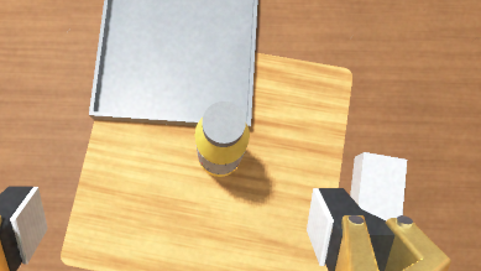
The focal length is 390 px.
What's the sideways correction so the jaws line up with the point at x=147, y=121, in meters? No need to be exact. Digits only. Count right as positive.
-0.05
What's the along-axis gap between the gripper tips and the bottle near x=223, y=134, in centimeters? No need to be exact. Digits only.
12
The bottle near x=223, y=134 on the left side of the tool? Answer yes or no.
No.
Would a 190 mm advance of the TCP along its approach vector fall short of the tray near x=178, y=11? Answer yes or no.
Yes.
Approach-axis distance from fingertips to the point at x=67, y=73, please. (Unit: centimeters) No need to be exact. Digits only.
28
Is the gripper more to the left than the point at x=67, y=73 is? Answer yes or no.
No.
